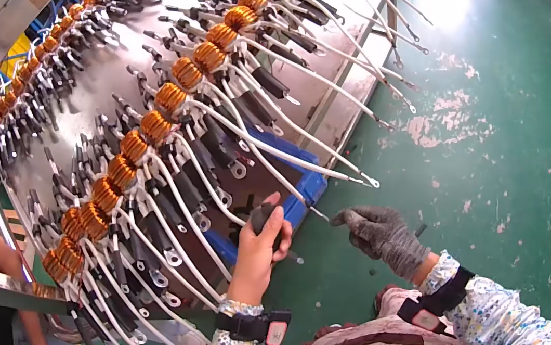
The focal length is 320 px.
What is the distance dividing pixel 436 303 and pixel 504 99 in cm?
148.9

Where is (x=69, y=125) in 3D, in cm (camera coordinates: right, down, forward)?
(-52.7, -10.1, 69.4)

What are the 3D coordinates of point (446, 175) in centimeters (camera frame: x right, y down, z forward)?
(77.3, 4.2, 130.3)

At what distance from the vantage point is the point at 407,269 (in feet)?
1.192

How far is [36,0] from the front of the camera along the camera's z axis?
8.54 inches

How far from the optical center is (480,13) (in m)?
1.582

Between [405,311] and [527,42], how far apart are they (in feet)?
6.274

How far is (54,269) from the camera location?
1.450 ft

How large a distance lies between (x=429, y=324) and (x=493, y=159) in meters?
1.245

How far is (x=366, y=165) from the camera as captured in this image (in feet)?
4.790

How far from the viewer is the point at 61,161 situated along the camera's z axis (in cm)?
66.6

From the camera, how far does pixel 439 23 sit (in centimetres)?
164.7

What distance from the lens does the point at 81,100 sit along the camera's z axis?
736 millimetres

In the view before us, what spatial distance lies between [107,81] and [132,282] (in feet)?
1.704

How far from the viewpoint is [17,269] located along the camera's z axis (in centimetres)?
50.8

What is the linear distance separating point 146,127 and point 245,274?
28.2 centimetres

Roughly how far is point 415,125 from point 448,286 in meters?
1.235

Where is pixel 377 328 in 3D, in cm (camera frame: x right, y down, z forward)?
(15.7, 24.5, 43.6)
